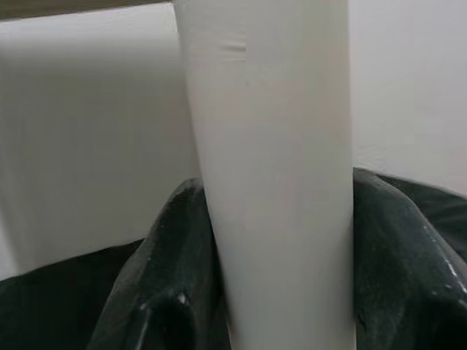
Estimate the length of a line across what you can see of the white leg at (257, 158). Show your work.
Physical size ≈ 2.9 cm
Opposite edges: (200, 160), (350, 156)
Size in the image = √((350 − 200)² + (160 − 156)²) = 150 px
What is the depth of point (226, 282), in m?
0.077
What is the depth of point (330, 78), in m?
0.064
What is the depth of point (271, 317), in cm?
7.2
